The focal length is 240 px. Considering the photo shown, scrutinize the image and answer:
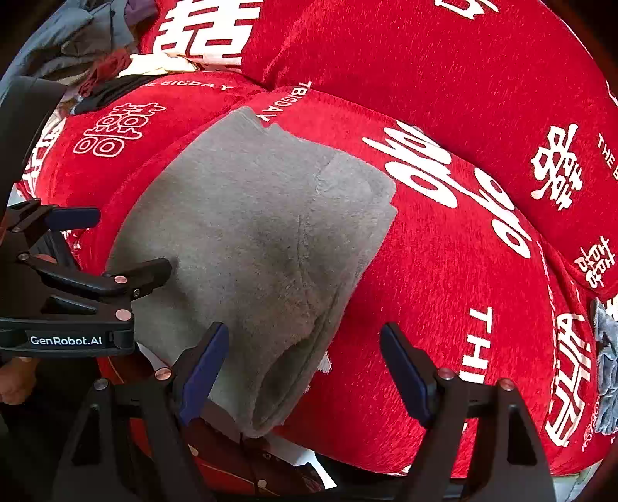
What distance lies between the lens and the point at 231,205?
6.72 inches

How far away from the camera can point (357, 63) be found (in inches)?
12.23

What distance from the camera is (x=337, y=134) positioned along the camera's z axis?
1.046 ft

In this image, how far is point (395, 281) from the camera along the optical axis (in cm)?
20.9

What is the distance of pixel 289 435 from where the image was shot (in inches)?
7.81

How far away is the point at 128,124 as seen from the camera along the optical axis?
0.290 m

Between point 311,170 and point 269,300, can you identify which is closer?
point 269,300

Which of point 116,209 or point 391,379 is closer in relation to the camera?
point 391,379

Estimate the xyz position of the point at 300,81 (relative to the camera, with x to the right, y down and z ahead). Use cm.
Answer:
(-0.5, -38.9, 39.8)

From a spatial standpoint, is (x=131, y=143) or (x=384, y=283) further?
(x=131, y=143)

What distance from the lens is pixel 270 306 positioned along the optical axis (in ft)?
0.454

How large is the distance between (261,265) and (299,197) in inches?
2.58

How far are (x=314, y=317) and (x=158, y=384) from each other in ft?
0.312

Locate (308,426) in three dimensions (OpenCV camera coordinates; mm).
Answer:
(5, 148, 181)

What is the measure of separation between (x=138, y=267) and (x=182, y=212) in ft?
0.232

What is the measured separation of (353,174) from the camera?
209mm

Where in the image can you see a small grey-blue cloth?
(606, 363)

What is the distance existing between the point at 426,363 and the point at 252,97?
51.9 cm
